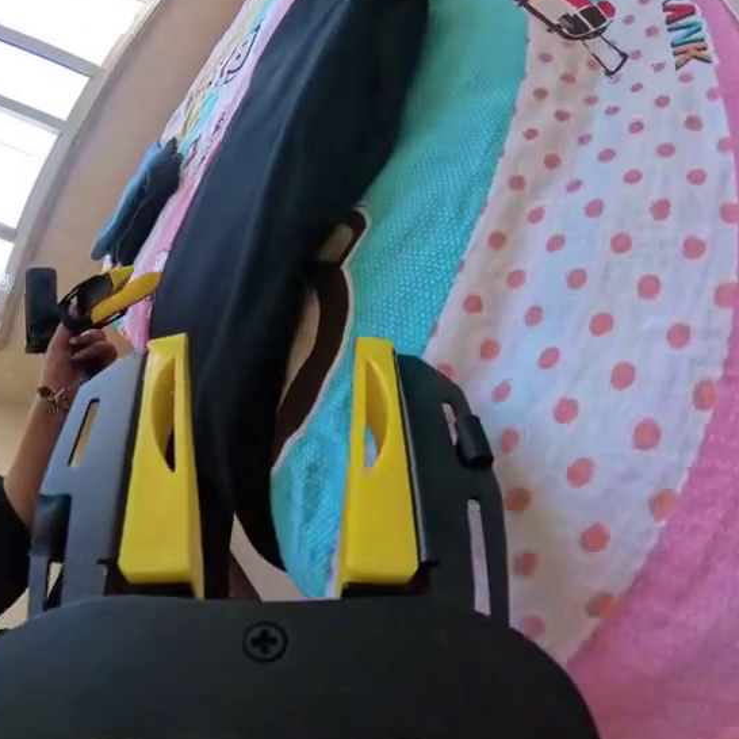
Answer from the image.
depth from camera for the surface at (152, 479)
66mm.
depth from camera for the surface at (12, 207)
933mm.
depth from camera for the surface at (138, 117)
1005mm.
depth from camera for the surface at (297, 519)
166mm.
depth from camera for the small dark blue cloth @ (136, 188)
545mm.
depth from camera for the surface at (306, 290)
206mm.
